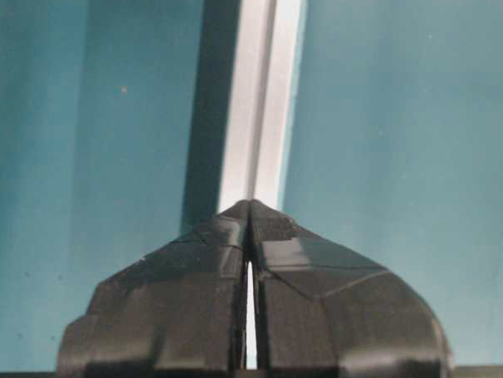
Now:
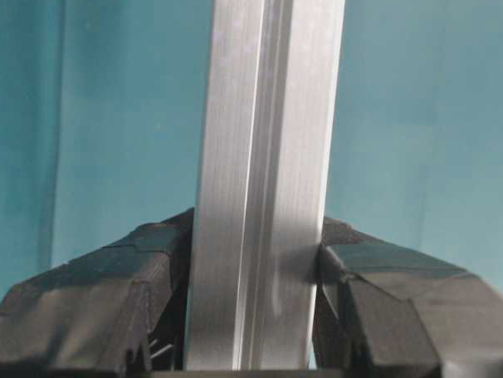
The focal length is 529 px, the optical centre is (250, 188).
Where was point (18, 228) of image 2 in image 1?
out of view
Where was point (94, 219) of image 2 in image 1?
[14, 202]
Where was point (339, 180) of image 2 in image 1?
[379, 148]
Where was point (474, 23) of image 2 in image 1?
out of view
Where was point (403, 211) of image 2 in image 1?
[472, 195]
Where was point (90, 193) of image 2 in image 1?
[8, 162]
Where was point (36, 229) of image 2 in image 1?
out of view
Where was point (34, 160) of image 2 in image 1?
out of view
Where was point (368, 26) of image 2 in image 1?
out of view
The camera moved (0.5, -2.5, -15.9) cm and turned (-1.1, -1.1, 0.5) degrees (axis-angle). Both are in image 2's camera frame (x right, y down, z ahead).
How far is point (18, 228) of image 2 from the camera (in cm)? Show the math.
Same point in image 1: out of view, so can't triangulate
Depth by eye: about 47.9 cm
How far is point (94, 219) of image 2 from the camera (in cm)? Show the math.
Same point in image 1: (14, 202)
Lens distortion: small
Corrected for the turn = (14, 202) rotated by (1.1, 1.1, -0.5) degrees = (26, 194)
Parallax in x = 26 - 94 = -68 px
Pixels from centre = 26 - 250 = -224 px
Depth = (focal length * move right - pixels from centre * move ahead) / parallax = (529 * 0.5 - (-224) * (-15.9)) / (-68) = (264.5 - 3561.6) / (-68) = -3297.1 / (-68) = 48.5 cm
